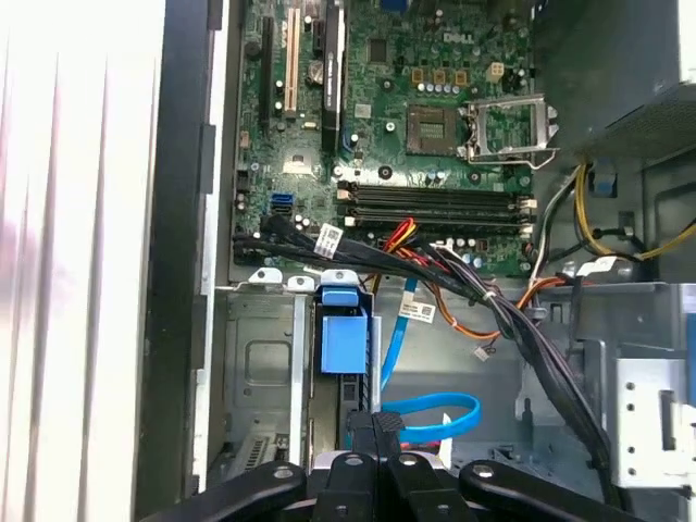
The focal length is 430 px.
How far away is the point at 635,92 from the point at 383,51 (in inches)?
7.55

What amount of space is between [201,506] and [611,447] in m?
0.203

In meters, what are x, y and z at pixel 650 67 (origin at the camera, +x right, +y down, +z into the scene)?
(0.175, -0.113, 0.244)

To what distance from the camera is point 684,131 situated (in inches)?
11.23

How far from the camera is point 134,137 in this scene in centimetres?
35.8

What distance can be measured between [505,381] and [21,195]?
0.427 meters

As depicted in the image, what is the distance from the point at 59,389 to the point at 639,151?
0.486m

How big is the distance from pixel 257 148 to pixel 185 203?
175 mm

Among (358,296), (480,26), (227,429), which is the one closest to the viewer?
(358,296)

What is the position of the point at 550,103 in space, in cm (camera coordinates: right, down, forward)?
(16.6, -13.1, 34.6)

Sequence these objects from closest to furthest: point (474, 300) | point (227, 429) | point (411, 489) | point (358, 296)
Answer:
point (411, 489)
point (358, 296)
point (474, 300)
point (227, 429)

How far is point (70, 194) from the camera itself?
0.350m

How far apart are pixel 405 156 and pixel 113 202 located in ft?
0.795

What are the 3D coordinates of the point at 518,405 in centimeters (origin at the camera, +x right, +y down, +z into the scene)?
(12.2, 9.9, 30.4)

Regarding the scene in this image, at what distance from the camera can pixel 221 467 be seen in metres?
0.285

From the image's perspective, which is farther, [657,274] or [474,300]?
[657,274]

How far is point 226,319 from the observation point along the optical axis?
0.346 metres

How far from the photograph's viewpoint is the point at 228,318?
34.7 centimetres

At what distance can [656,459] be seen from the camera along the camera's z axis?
0.667 feet

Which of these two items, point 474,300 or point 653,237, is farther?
point 653,237

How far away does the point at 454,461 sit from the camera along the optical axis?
1.140 feet

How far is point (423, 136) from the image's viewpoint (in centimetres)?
35.5

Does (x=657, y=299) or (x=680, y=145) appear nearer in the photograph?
(x=657, y=299)
